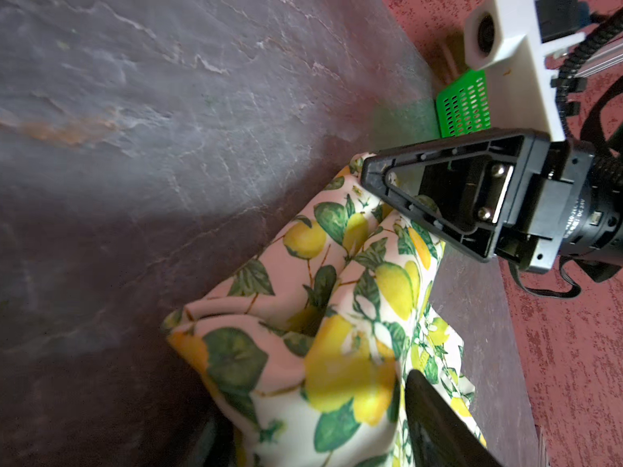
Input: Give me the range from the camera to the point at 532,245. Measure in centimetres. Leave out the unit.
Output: 13.5
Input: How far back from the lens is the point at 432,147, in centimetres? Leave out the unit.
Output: 14.1
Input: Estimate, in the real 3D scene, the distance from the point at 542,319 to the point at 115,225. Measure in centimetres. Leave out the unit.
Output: 81.9
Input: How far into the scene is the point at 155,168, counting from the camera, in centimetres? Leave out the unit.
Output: 10.0
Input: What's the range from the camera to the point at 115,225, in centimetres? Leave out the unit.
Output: 8.8
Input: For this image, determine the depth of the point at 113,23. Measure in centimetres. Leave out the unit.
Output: 9.9
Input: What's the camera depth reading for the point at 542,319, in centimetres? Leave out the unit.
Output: 61.1
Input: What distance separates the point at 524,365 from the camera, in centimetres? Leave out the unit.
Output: 63.5
